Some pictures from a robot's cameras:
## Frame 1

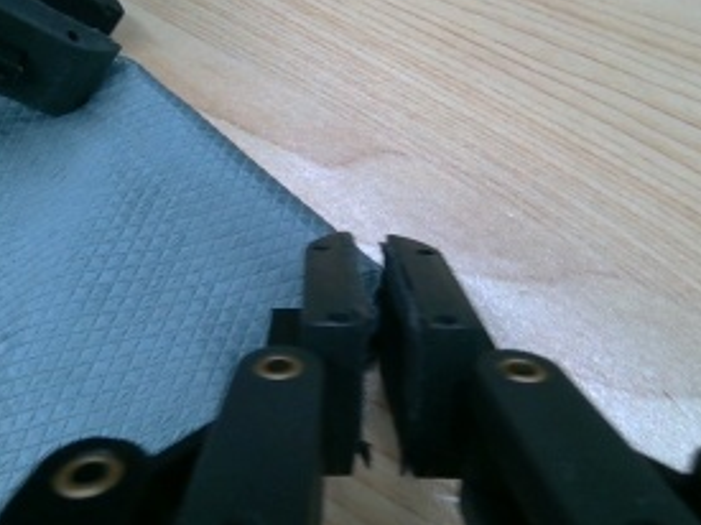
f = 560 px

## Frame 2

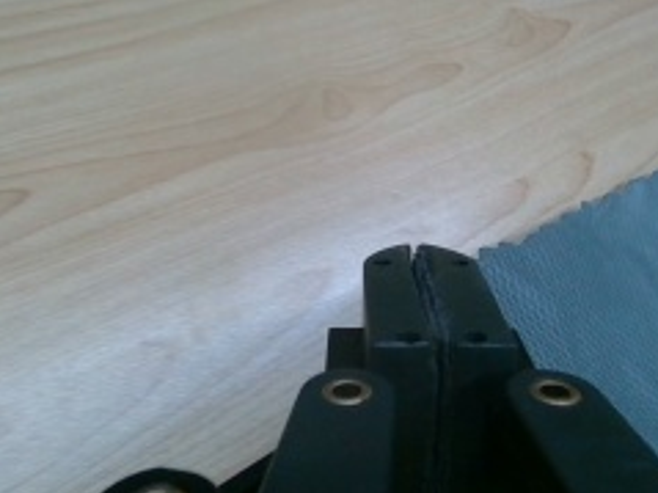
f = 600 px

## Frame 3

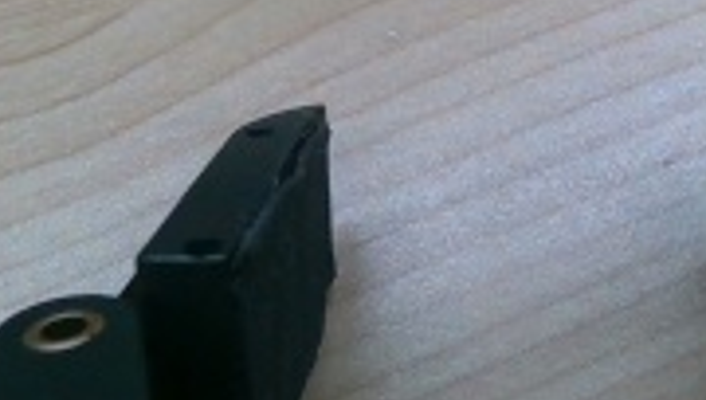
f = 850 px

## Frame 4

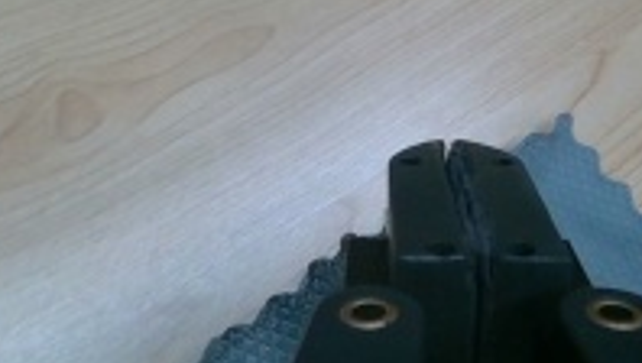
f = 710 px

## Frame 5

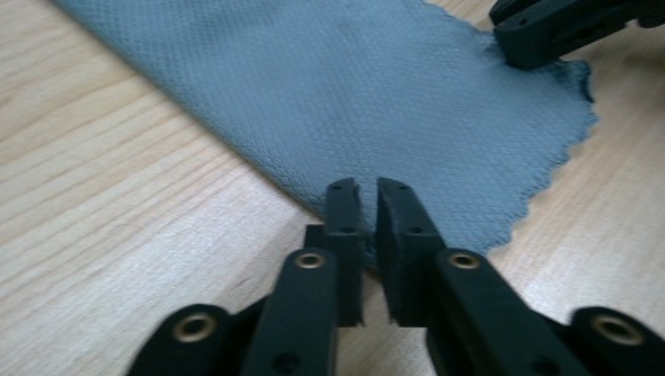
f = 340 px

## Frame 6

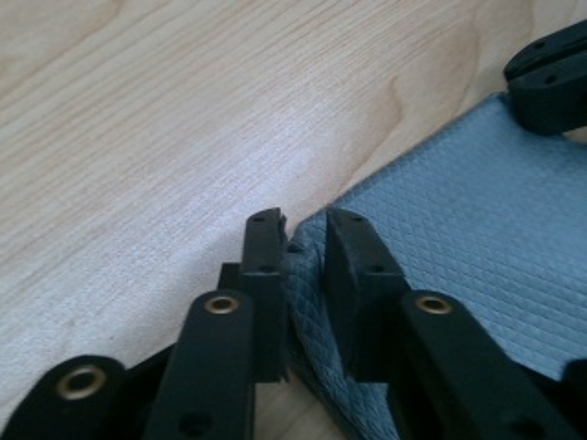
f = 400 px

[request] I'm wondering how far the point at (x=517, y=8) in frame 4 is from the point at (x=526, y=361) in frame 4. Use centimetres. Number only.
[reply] 16
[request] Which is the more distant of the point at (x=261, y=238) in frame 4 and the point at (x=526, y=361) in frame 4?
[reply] point at (x=261, y=238) in frame 4
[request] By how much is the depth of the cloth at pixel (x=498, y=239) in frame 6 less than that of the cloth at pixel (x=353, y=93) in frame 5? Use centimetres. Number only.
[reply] 3
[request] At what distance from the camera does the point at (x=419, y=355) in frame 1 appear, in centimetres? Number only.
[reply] 7
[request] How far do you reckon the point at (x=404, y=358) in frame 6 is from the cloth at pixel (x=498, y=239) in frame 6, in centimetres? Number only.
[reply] 5
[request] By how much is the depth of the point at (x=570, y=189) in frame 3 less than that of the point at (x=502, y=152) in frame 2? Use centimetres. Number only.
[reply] 11
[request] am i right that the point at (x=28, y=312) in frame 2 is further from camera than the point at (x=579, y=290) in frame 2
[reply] no
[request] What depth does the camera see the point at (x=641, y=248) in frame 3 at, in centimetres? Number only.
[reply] 11
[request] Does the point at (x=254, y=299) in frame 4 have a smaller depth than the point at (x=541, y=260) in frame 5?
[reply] no
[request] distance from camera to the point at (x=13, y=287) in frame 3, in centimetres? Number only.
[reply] 11
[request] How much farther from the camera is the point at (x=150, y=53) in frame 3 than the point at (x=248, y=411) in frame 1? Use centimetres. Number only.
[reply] 7
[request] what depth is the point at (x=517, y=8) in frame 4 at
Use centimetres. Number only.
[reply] 22
